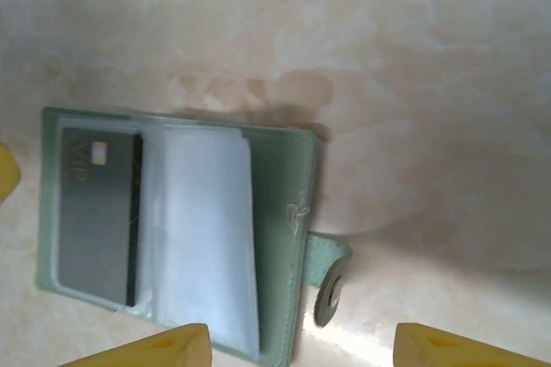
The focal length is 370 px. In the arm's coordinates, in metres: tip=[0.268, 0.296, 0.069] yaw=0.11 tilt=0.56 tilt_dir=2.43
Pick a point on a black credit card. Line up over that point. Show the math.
Black credit card: at (100, 161)
Where the gripper would land: (359, 282)
Offset right in the image: about -0.128 m
Offset up in the image: about 0.051 m
Image right, in the arm's axes = (cos(yaw), sin(yaw)) = (cos(0.11), sin(0.11)) = (0.994, 0.110)
Image up, in the arm's axes = (-sin(yaw), cos(yaw)) = (-0.110, 0.994)
Move = offset right * image right + offset up * image up = -0.128 * (0.994, 0.110) + 0.051 * (-0.110, 0.994) = (-0.133, 0.037) m
Goal = tip + move = (0.268, 0.296) + (-0.133, 0.037) = (0.135, 0.333) m
Length of the move = sqrt((-0.133)^2 + 0.037^2) = 0.138 m
Lined up already (within 0.02 m)? 0.138 >= 0.02, so no
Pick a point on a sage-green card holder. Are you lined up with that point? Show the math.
Sage-green card holder: at (292, 258)
Where the gripper would land: (359, 282)
Offset right in the image: about -0.026 m
Offset up in the image: about 0.009 m
Image right, in the arm's axes = (cos(yaw), sin(yaw)) = (cos(0.11), sin(0.11)) = (0.994, 0.110)
Image up, in the arm's axes = (-sin(yaw), cos(yaw)) = (-0.110, 0.994)
Move = offset right * image right + offset up * image up = -0.026 * (0.994, 0.110) + 0.009 * (-0.110, 0.994) = (-0.027, 0.006) m
Goal = tip + move = (0.268, 0.296) + (-0.027, 0.006) = (0.241, 0.302) m
Length of the move = sqrt((-0.027)^2 + 0.006^2) = 0.028 m
Lined up (within 0.02 m)? 0.028 >= 0.02, so no
